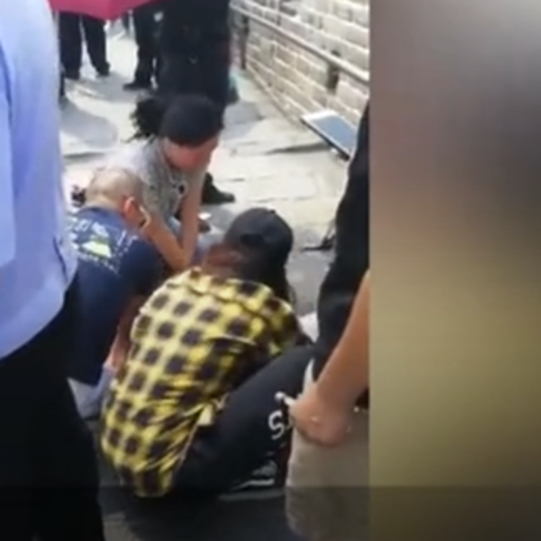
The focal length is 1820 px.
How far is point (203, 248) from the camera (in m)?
4.648
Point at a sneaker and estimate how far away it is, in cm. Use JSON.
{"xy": [258, 485], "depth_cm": 465.0}
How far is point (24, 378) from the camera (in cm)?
462.5
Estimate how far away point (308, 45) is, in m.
4.648
